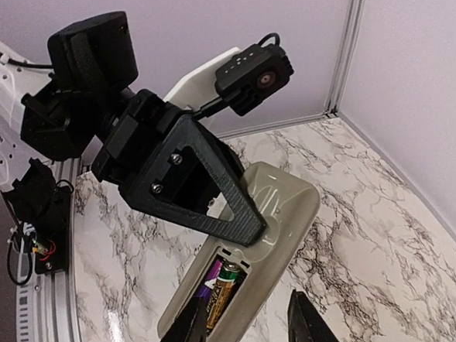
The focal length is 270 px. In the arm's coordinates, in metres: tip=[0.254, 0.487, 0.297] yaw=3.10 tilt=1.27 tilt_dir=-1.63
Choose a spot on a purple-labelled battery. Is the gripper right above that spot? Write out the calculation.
Purple-labelled battery: pixel (205, 289)
Going straight down, the gripper lands at: (241, 331)
Error right in the image: about -0.020 m
Error up in the image: about 0.023 m
Image right, in the arm's axes = (cos(yaw), sin(yaw)) = (cos(3.10), sin(3.10)) = (-0.999, 0.042)
Image up, in the arm's axes = (-sin(yaw), cos(yaw)) = (-0.042, -0.999)
Move = error right * image right + error up * image up = -0.020 * (-0.999, 0.042) + 0.023 * (-0.042, -0.999) = (0.019, -0.024) m
New position = tip + move = (0.254, 0.487) + (0.019, -0.024) = (0.273, 0.463) m
Distance to move = sqrt(0.019^2 + (-0.024)^2) = 0.031 m
Lined up (within 0.02 m)? 0.031 >= 0.02, so no
